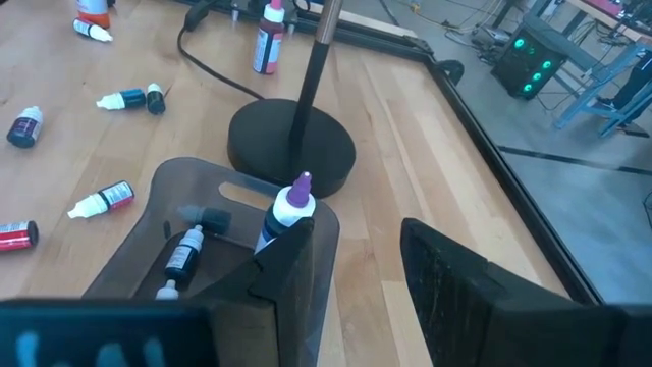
What distance separates the spot at pixel (554, 241) from the camera, in m? Answer in JSON. Answer: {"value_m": 0.419}
The spot at pixel (633, 246) vs the spot at pixel (480, 196), which is nearer the lens? Answer in JSON. Answer: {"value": "spot at pixel (480, 196)"}
distance camera the spot at pixel (567, 97)
I need it in m. Answer in JSON. Answer: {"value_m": 2.790}
Which has the lower depth value, the spot at pixel (423, 316) or the spot at pixel (584, 110)? Answer in JSON. Answer: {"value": "spot at pixel (423, 316)"}
What's the range from the camera to the spot at pixel (268, 92), in m? Answer in JSON. Answer: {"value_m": 0.482}
